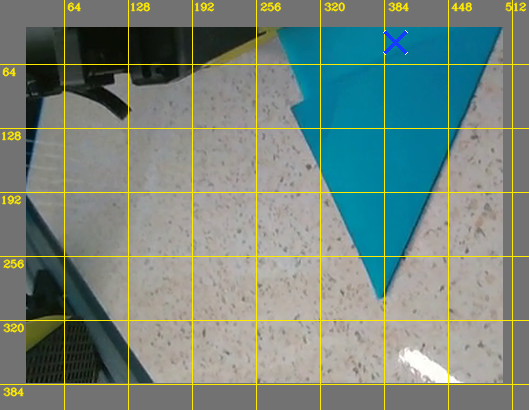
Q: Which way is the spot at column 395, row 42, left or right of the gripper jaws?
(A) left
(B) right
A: (B) right
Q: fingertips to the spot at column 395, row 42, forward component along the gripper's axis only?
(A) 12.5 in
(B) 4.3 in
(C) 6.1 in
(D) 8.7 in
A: (C) 6.1 in
